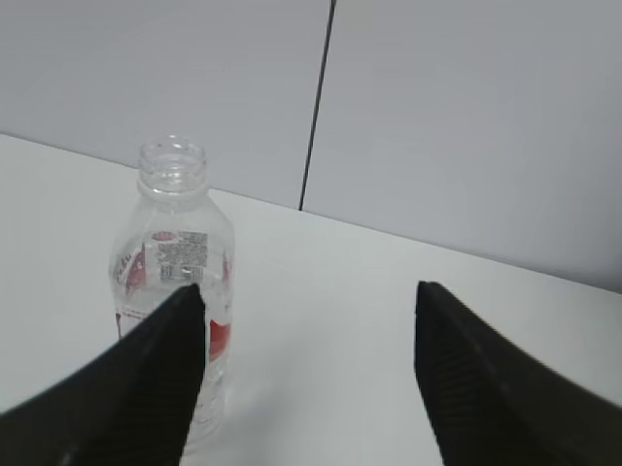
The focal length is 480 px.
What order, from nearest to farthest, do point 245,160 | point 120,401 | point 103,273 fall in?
point 120,401 → point 103,273 → point 245,160

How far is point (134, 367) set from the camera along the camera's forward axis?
8.1 cm

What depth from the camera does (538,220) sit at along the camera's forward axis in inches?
19.40

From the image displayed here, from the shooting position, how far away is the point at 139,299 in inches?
9.34

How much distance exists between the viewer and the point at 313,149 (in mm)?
504

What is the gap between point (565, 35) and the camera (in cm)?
38.5

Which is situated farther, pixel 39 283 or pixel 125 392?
pixel 39 283

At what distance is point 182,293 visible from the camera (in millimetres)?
110

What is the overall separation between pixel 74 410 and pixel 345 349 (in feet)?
1.190

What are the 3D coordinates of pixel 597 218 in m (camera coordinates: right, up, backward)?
(0.281, -0.004, -0.477)

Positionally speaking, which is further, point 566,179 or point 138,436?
point 566,179

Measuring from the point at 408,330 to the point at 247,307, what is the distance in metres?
0.150

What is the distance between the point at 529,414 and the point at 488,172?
43.6cm

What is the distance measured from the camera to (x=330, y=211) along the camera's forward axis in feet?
1.800

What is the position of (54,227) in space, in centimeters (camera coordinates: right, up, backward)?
(-25.7, -1.3, -47.9)

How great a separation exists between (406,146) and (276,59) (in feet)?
0.500

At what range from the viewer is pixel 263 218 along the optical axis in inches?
21.15

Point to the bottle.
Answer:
(173, 282)
